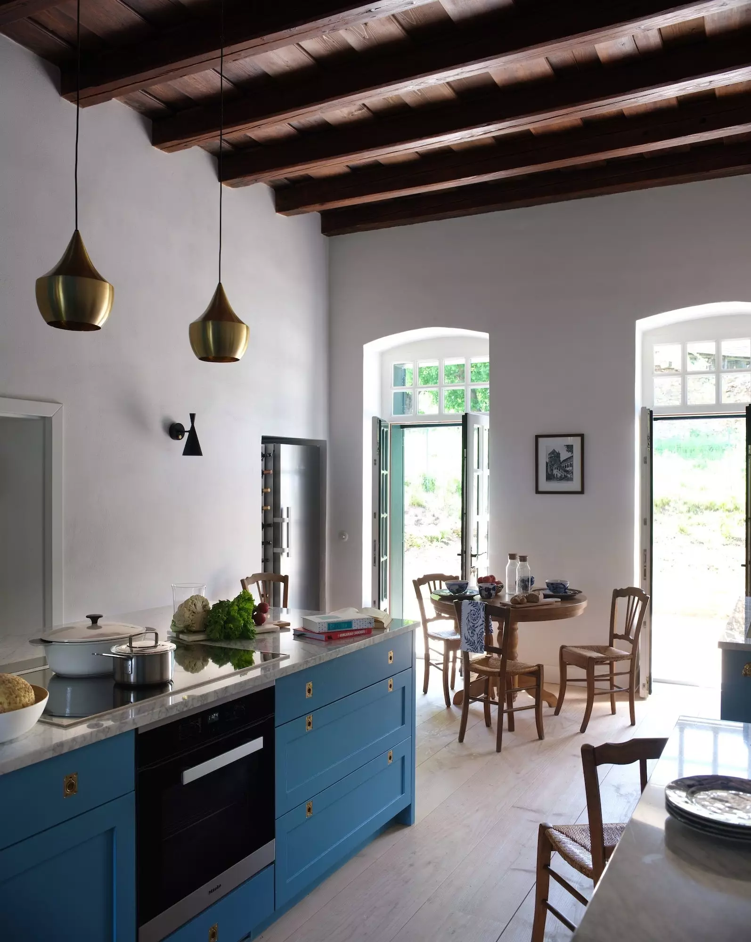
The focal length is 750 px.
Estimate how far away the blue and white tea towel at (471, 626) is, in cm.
475.8
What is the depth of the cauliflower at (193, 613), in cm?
308.0
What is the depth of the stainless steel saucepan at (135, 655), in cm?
233.2
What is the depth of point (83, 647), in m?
2.428
